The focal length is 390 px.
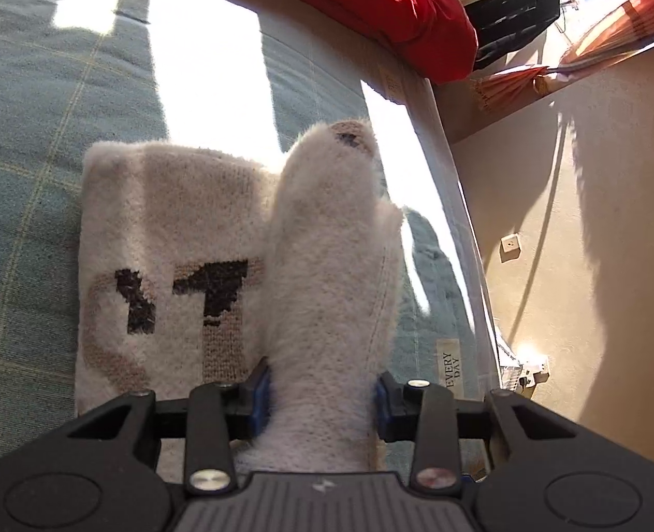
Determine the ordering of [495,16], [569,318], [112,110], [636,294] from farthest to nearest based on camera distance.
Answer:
1. [495,16]
2. [569,318]
3. [636,294]
4. [112,110]

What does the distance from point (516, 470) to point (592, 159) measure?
1809 millimetres

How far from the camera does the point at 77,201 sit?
257 millimetres

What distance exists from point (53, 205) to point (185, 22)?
32.0 centimetres

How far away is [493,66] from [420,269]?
1891 millimetres

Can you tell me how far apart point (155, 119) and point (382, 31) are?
2.050ft

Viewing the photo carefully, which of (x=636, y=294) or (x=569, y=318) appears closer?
(x=636, y=294)

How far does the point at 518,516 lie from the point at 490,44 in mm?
2173

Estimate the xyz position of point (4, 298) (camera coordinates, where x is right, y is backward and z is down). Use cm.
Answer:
(-22.1, -19.6, 2.1)

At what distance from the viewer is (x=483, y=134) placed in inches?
71.89

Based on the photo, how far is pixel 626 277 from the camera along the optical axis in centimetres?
120.7

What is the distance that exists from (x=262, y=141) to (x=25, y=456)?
419mm

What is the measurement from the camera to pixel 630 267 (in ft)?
3.930

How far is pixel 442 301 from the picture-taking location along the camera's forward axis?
1.953ft

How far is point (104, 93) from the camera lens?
0.305 metres

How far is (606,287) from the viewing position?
1.275 m

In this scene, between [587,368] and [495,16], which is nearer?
[587,368]

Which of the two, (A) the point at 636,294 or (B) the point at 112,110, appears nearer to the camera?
(B) the point at 112,110

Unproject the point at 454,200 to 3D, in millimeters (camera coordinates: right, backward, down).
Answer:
(266, -770, -138)

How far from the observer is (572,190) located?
56.50 inches

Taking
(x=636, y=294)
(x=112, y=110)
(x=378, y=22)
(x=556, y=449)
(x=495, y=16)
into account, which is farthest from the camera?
(x=495, y=16)

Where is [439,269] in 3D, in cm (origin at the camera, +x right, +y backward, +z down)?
(18.7, -62.2, 0.6)

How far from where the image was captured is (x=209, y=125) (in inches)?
15.10
